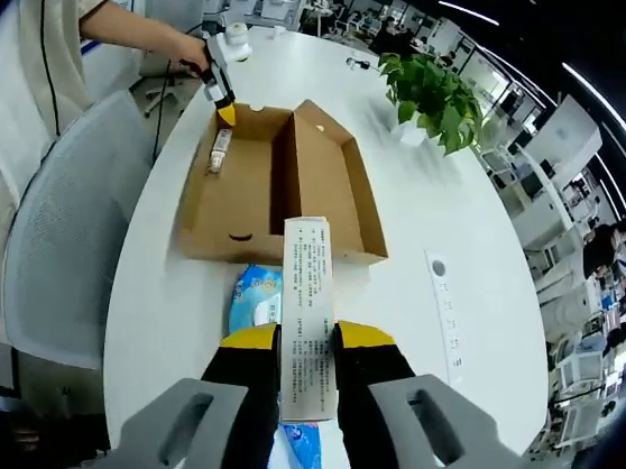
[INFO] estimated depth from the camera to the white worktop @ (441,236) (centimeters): 51.3
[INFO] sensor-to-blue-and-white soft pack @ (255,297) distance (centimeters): 28.4
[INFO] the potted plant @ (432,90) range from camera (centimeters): 48.0
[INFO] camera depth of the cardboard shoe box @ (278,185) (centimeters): 43.1
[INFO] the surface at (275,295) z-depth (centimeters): 29.4
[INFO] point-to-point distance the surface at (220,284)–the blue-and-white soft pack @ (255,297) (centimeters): 6.8
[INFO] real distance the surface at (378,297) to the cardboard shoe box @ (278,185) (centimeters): 27.0
